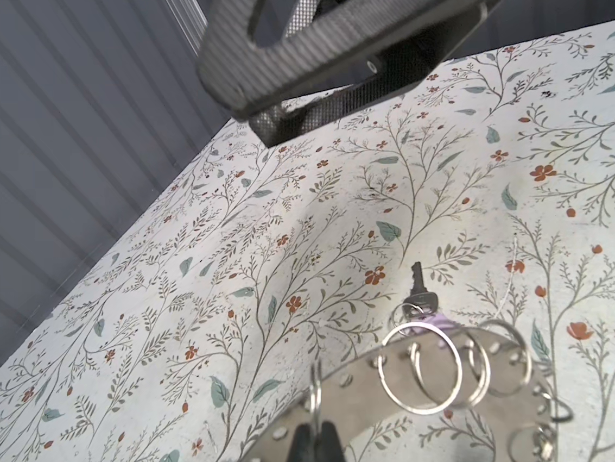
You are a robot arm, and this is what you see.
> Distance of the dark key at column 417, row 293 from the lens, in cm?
27.6 cm
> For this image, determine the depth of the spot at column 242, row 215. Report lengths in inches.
18.6 in
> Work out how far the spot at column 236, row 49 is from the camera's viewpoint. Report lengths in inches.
3.5 in
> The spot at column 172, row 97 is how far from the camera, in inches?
27.8 in
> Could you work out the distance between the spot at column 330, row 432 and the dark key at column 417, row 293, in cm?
20.4 cm
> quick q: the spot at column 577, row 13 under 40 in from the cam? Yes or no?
Yes
